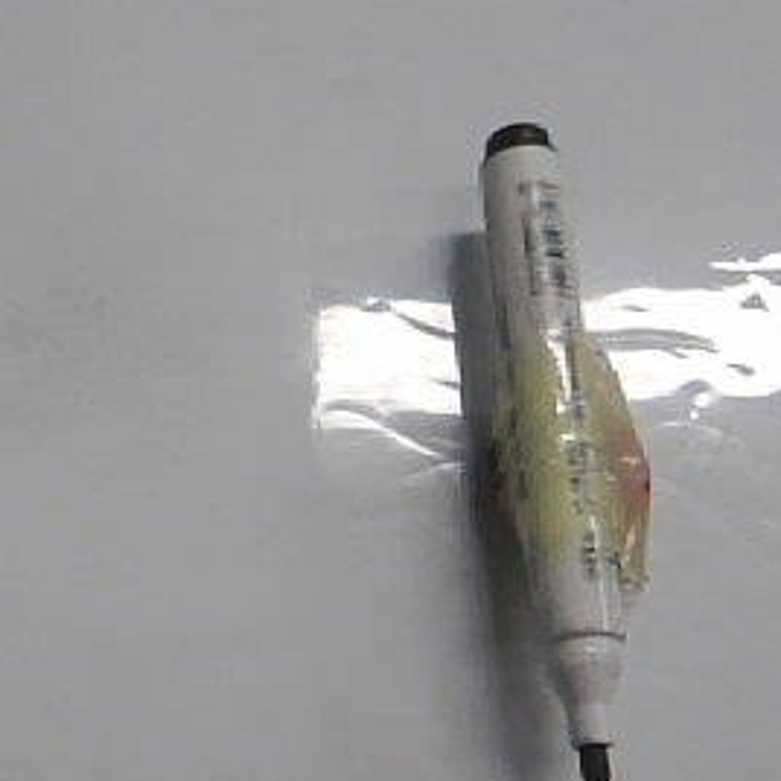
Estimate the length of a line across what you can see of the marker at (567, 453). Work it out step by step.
True span ≈ 2.8 cm
Edge pixels: (492, 476), (635, 434)
Span in pixels = √((635 − 492)² + (476 − 434)²) = 149 px
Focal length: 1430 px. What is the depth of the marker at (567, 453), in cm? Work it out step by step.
Distance = focal length × true span ÷ span in pixels = 1430 × 2.8 ÷ 149 = 26.9 cm
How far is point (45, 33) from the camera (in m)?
0.318
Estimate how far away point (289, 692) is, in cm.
26.6
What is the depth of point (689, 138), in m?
0.310
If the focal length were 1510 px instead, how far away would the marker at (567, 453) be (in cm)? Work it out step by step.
Distance = focal length × true span ÷ span in pixels = 1510 × 2.8 ÷ 149 = 28.4 cm
